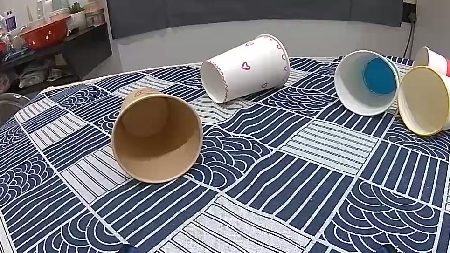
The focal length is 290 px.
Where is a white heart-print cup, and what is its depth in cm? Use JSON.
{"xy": [245, 74], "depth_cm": 30.9}
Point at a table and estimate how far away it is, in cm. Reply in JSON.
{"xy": [257, 216], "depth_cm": 18.8}
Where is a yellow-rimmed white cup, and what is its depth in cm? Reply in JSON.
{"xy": [434, 102], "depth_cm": 25.1}
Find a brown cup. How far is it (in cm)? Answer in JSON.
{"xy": [157, 141], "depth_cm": 25.4}
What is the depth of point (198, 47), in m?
0.994
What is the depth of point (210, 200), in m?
0.201
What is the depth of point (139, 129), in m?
0.242
